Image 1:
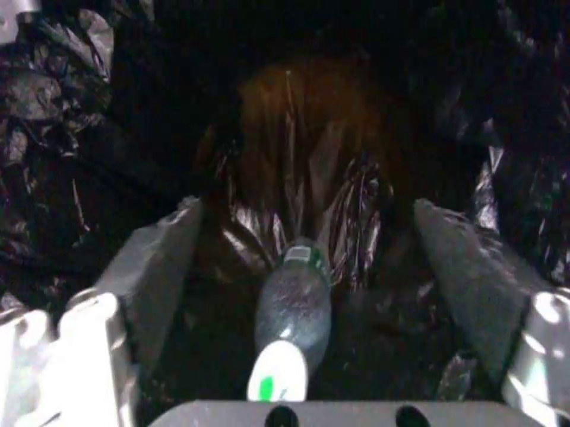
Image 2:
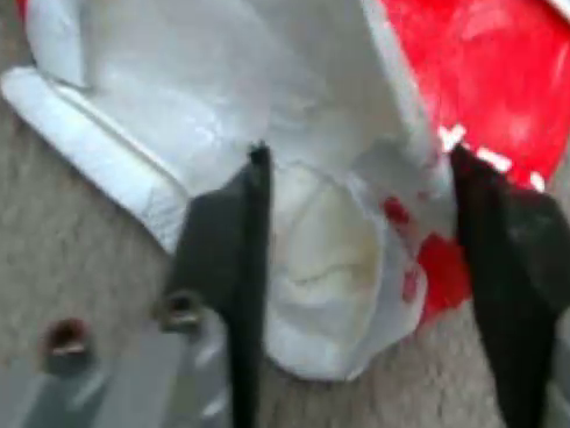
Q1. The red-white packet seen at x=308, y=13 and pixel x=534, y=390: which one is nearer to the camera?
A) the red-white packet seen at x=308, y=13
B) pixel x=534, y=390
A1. B) pixel x=534, y=390

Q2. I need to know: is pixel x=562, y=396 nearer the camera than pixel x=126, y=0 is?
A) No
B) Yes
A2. B) Yes

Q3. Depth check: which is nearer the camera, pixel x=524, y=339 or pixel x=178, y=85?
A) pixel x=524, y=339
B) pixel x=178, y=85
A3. A) pixel x=524, y=339

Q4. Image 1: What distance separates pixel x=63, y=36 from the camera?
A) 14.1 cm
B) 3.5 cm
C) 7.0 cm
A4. A) 14.1 cm

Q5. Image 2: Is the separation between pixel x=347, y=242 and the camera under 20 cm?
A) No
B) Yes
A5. B) Yes

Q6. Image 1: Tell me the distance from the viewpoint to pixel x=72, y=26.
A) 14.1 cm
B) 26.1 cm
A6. A) 14.1 cm

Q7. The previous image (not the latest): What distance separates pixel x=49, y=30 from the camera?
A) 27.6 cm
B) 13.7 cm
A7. B) 13.7 cm

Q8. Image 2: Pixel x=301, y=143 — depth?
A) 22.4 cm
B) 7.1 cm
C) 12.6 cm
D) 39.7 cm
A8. C) 12.6 cm

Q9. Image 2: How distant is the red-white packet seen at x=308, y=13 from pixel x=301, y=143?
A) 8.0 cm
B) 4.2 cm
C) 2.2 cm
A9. C) 2.2 cm

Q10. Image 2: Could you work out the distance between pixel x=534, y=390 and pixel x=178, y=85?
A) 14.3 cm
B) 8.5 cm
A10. B) 8.5 cm

